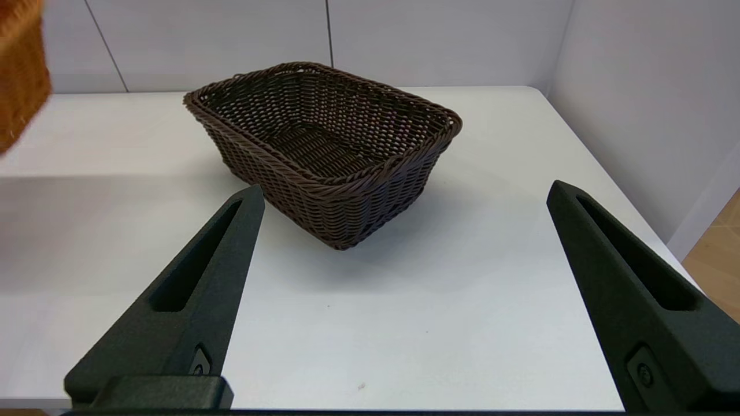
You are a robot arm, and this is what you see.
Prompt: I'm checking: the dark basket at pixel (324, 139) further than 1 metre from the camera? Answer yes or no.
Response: No.

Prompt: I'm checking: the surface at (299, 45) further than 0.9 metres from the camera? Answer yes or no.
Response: No.

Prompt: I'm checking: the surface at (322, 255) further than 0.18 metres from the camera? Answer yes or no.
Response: Yes.

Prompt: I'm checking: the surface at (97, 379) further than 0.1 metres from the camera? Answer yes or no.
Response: No.

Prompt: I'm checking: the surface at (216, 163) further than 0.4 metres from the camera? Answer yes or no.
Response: Yes.

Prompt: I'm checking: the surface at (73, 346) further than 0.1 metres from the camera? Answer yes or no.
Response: Yes.

